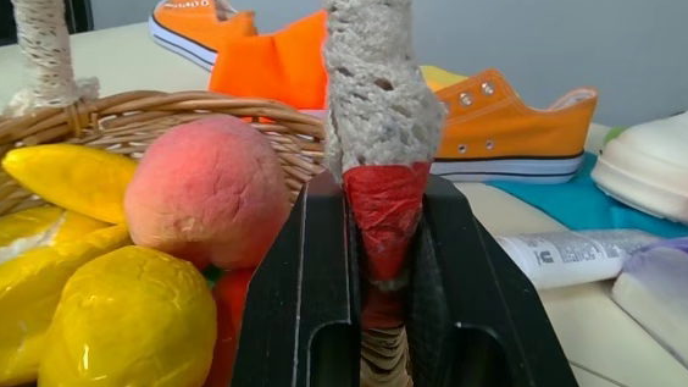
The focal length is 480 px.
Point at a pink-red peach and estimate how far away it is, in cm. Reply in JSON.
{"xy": [205, 200], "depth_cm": 16.9}
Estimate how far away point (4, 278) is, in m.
0.171
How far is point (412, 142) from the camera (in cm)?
7.0
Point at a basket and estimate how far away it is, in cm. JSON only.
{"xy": [122, 123], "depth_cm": 22.9}
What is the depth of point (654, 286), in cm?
25.0
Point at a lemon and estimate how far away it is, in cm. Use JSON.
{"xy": [125, 365], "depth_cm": 12.4}
